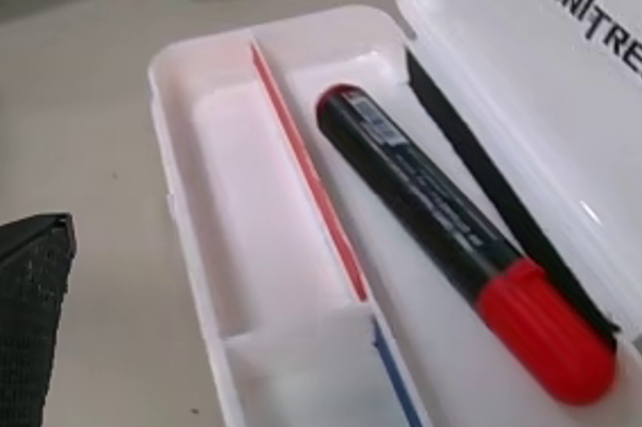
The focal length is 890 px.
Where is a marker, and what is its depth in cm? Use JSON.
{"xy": [568, 355], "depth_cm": 18.8}
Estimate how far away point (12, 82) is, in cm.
32.1
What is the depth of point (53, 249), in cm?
9.5
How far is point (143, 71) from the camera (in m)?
0.317
